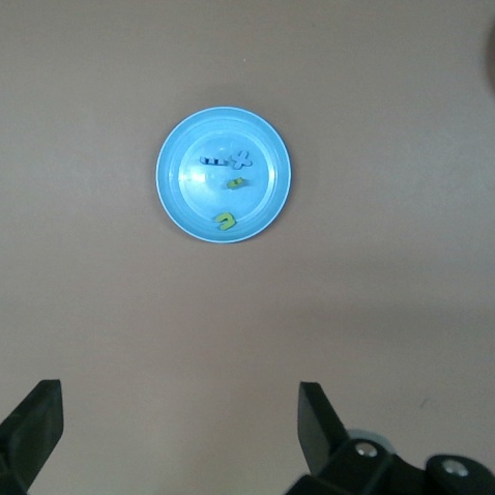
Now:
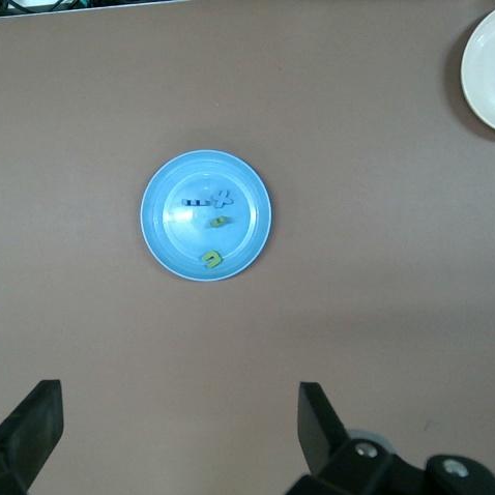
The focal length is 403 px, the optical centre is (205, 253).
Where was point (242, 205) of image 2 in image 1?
[261, 168]
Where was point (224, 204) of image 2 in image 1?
[242, 165]
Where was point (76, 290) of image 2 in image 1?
[85, 242]
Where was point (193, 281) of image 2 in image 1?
[204, 242]
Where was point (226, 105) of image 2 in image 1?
[253, 60]
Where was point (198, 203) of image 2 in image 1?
[216, 162]
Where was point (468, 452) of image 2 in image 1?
[461, 430]
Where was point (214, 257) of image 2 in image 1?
[228, 219]
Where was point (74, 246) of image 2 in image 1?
[85, 198]
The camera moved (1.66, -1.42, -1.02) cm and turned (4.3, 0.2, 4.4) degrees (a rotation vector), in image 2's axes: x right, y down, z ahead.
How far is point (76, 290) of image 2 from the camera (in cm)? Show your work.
Same point in image 1: (85, 242)
Lens distortion: small
Without the rotation = (85, 242) rotated by (-4.3, -0.2, -4.4) degrees = (84, 282)
Parallax in x = 84 - 76 = 8 px, too small to triangulate
Depth by eye: about 65.8 cm
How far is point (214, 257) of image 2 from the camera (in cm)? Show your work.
Same point in image 1: (228, 219)
Lens distortion: small
Without the rotation = (228, 219) rotated by (-4.3, -0.2, -4.4) degrees = (225, 248)
Parallax in x = 225 - 214 = 11 px
Pixels from centre = 225 - 205 = 20 px
Depth = (focal length * move right - pixels from centre * move ahead) / parallax = (403 * 1.66 - 20 * (-1.02)) / 11 = (668.98 - (-20.4)) / 11 = 689.38 / 11 = 62.7 cm
